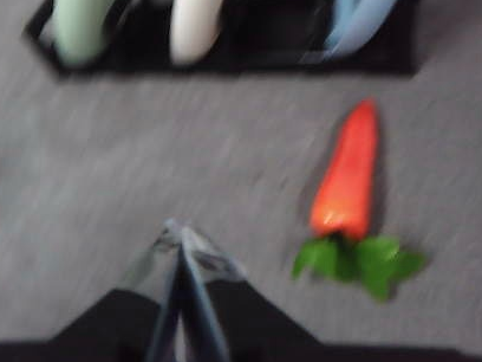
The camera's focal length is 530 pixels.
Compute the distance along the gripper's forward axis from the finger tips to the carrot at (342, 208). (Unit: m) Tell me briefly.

0.210 m or so.

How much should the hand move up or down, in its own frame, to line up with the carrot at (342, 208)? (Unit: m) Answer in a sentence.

You'd move 0.107 m down.

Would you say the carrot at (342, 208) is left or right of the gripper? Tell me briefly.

The carrot at (342, 208)? right.

